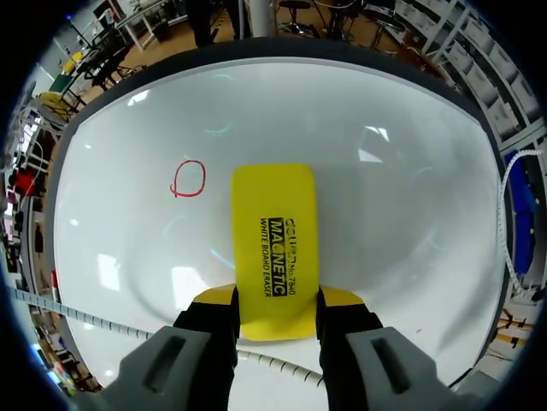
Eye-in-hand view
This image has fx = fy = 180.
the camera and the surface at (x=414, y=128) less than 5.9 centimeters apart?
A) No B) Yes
A
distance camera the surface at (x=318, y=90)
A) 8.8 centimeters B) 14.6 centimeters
B
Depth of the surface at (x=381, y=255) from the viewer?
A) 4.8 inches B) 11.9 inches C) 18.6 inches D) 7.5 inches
A
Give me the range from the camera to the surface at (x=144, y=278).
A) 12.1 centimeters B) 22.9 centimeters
A
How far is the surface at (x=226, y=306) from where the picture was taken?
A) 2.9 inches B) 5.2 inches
A
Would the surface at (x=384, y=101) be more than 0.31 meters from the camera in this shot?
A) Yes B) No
B
